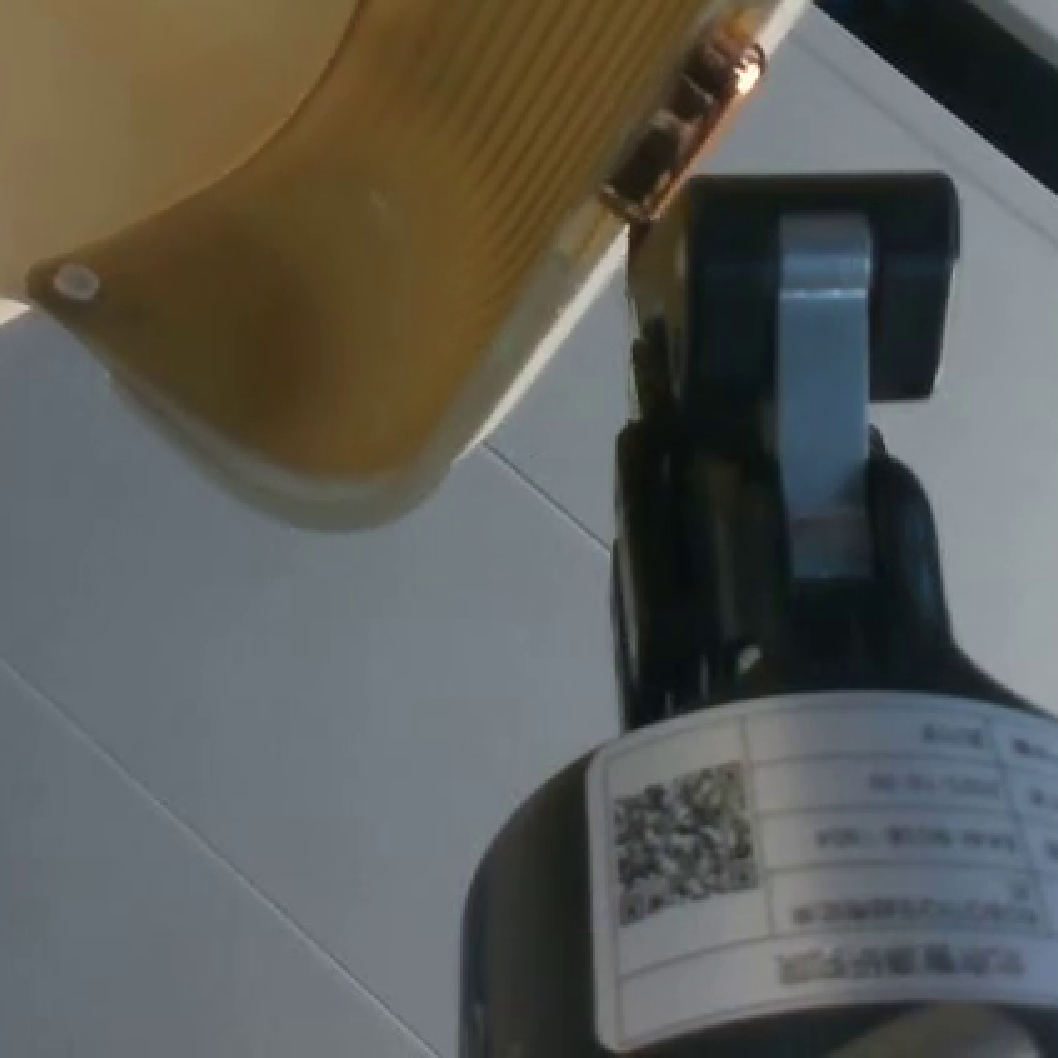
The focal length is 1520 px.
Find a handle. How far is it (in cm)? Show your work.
Position in the image: (691, 96)
Edges: (612, 211), (747, 34)
Span in the image = sqrt((747 - 612)**2 + (211 - 34)**2) = 223 px
Real span ~ 4.2 cm
Depth = focal length * real span / span in the image = 1520 * 4.2 / 223 = 28.6 cm
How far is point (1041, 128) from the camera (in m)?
1.32
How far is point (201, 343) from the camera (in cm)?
41.6
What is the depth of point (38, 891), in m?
1.33
